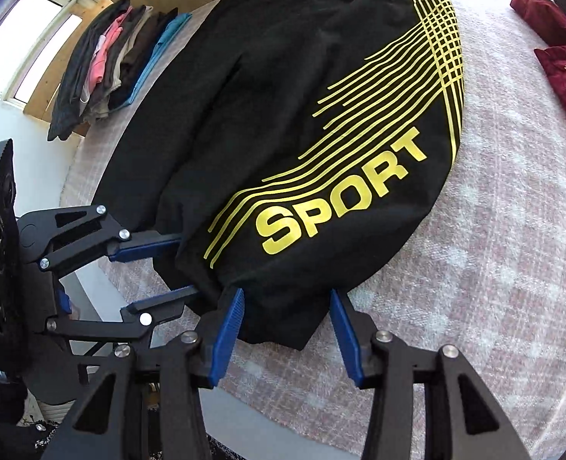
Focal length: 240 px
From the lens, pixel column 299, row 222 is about 12 cm away.
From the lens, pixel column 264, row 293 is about 12 cm away.
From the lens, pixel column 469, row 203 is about 10 cm away.
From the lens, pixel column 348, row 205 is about 11 cm away.
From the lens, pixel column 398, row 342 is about 7 cm away.
